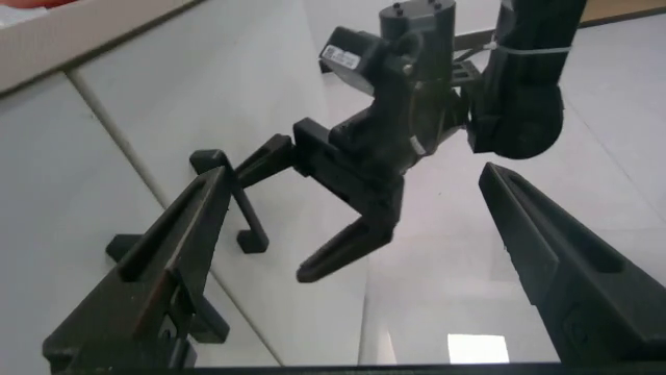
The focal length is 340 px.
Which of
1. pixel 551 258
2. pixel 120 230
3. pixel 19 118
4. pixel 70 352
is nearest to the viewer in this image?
pixel 70 352

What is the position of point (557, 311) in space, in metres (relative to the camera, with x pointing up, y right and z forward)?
(-0.030, 0.057, 0.085)

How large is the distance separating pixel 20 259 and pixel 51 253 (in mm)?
13

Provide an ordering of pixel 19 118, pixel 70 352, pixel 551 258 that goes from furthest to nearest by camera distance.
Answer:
pixel 19 118
pixel 551 258
pixel 70 352

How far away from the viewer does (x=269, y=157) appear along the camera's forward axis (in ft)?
0.844

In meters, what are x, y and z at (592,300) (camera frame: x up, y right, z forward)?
(-0.023, 0.057, 0.073)

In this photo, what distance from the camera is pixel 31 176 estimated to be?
15.0 cm

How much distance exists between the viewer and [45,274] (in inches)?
6.12

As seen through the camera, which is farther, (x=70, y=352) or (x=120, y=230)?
(x=120, y=230)

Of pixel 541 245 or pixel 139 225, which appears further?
pixel 139 225

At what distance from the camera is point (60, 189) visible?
0.534 ft

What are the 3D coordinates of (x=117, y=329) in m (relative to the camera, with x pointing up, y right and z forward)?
(-0.027, -0.041, 0.067)

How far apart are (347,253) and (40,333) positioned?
0.171 meters

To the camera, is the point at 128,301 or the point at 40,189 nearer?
the point at 128,301

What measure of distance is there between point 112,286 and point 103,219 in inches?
5.13

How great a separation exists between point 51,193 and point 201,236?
0.110 meters

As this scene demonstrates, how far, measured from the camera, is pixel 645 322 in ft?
0.213

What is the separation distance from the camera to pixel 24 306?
0.480 feet

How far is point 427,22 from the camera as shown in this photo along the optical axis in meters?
0.190

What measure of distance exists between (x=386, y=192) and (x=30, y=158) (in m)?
0.187

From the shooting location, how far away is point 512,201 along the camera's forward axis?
10.3 centimetres

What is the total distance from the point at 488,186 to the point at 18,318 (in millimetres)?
197

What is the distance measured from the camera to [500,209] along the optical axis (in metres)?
0.112
